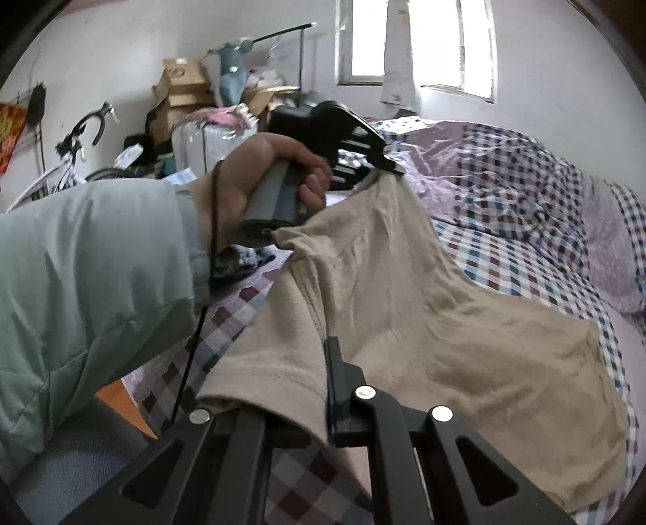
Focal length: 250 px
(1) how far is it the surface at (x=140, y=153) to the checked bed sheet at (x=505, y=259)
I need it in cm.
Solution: The distance of the surface at (x=140, y=153) from the checked bed sheet at (x=505, y=259) is about 175.2 cm.
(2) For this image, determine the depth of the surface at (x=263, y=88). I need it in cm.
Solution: Along the camera's viewing axis, the surface at (x=263, y=88) is 116.6 cm out.
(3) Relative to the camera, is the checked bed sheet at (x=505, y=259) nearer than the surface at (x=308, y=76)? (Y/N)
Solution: Y.
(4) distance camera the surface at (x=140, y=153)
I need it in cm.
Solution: The depth at the surface at (x=140, y=153) is 105.7 cm.
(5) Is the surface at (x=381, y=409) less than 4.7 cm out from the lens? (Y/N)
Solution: N.
